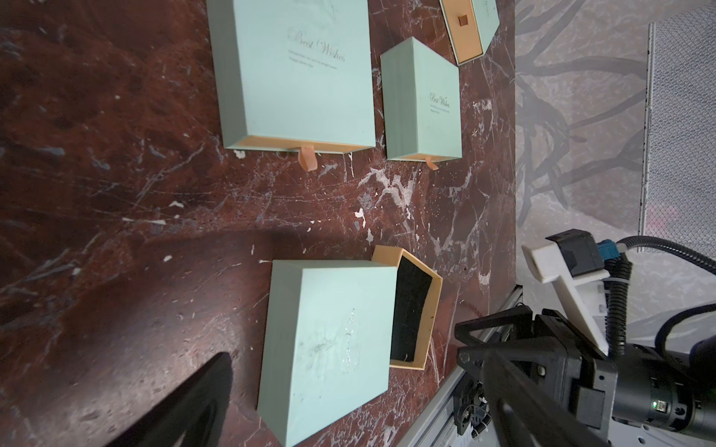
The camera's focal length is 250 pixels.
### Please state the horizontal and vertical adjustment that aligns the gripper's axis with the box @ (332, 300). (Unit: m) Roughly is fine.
Left by 0.02 m; down by 0.02 m

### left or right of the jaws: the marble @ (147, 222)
Left

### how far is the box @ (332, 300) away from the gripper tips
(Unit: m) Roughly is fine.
About 0.06 m

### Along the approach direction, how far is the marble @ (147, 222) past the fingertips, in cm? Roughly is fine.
About 4 cm

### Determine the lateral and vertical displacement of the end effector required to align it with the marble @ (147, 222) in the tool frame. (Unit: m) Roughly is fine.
Left by 0.10 m; up by 0.03 m

